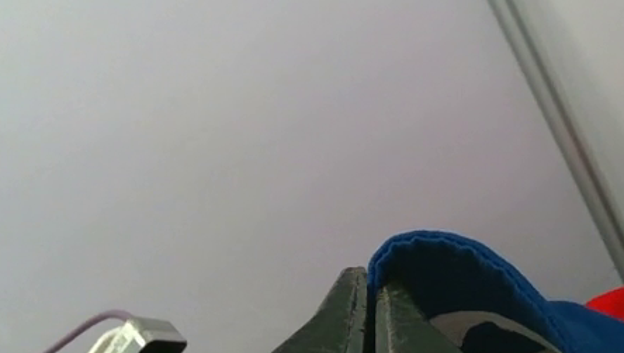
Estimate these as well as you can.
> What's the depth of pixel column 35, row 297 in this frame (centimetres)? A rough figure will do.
Somewhere near 78 cm.
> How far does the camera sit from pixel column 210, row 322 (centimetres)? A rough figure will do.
78 cm, roughly.
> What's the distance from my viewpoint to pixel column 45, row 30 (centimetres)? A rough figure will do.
Somewhere near 74 cm.
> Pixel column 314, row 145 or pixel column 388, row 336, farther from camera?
Probably pixel column 314, row 145.
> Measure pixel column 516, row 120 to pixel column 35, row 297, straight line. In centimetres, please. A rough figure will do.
Somewhere around 63 cm.
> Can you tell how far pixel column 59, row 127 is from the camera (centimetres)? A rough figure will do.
It's about 75 cm away.
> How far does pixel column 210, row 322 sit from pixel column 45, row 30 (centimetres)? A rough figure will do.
Roughly 39 cm in a straight line.
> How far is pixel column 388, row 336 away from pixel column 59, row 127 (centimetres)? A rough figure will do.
Somewhere around 73 cm.
